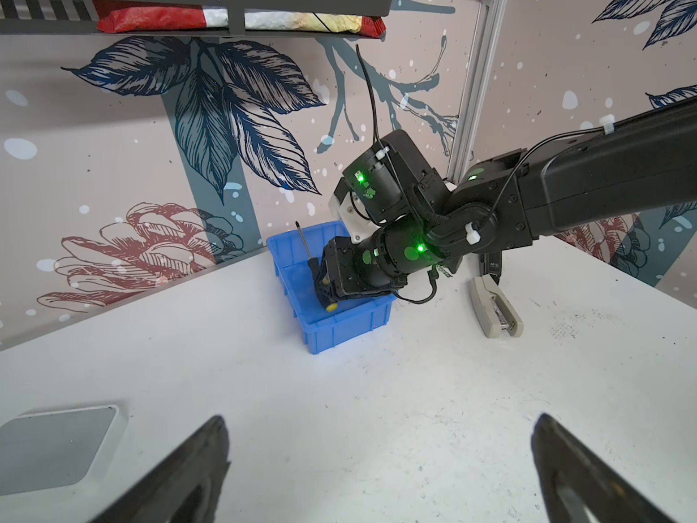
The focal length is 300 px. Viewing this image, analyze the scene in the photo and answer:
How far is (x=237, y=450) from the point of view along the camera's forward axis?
1.058ft

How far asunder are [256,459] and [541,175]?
13.81 inches

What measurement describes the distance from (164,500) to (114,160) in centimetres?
47.7

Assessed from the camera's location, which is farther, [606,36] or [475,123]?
[475,123]

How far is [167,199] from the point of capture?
1.592 ft

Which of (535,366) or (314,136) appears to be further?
(314,136)

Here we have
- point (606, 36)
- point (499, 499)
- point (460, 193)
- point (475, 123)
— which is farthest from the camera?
point (475, 123)

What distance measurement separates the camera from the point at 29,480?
0.952 feet

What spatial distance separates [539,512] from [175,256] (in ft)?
1.90

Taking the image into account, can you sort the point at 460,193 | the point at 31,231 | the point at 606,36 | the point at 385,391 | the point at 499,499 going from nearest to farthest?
the point at 460,193 < the point at 499,499 < the point at 385,391 < the point at 31,231 < the point at 606,36

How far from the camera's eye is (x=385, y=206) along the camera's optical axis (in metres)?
0.28

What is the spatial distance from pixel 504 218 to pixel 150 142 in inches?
18.29

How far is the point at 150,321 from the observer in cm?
44.9

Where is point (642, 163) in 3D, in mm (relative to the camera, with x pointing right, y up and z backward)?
(182, 57, -168)

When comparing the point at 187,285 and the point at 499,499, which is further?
the point at 187,285

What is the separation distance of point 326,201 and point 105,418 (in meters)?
0.47

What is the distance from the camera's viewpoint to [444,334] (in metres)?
0.43

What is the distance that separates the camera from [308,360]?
0.40m

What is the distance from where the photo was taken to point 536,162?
20.7cm

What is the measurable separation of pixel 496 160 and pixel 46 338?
0.58 metres

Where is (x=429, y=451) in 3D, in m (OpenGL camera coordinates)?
(0.086, -0.187, -0.314)

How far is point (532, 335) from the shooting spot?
0.42 m

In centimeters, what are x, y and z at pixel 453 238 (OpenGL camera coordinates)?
(8.8, 1.8, -24.3)
